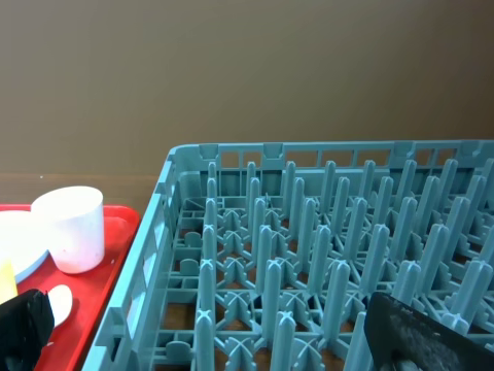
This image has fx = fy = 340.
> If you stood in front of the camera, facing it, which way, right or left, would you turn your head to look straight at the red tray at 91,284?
right
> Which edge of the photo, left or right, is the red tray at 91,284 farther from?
right
